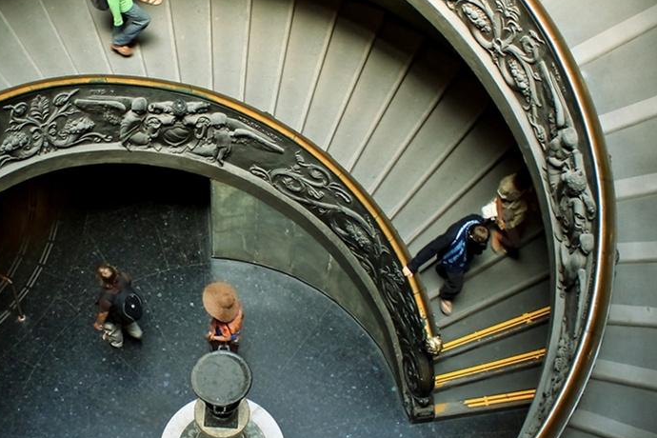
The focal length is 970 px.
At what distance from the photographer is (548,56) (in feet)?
26.5

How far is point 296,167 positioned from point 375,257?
4.45 feet

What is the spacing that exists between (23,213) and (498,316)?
655 centimetres

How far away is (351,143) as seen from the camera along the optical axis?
11034 mm

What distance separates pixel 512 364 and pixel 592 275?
3.30 m

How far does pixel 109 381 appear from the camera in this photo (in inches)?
457

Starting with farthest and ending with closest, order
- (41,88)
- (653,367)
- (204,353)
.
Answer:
(204,353) > (41,88) > (653,367)

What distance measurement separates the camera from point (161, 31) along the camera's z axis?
1126 cm

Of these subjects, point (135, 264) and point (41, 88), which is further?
point (135, 264)

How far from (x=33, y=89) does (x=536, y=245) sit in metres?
5.55

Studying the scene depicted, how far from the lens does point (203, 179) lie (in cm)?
1354

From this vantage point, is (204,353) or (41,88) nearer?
(41,88)

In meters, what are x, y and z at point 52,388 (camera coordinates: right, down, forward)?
(-3.36, 2.07, 11.46)

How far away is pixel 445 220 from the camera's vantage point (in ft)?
35.4

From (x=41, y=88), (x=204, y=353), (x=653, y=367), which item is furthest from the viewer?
(x=204, y=353)

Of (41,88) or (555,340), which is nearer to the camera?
(555,340)

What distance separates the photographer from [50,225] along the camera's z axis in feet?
42.9

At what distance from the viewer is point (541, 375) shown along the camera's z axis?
8.97 m

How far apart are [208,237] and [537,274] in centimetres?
479

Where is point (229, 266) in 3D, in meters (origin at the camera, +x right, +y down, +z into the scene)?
(-1.34, 0.64, 13.04)

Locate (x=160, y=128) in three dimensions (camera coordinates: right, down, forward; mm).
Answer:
(-1984, -1075, 11247)

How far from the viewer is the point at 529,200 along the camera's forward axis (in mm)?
10252

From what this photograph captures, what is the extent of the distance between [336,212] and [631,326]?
4.18 m
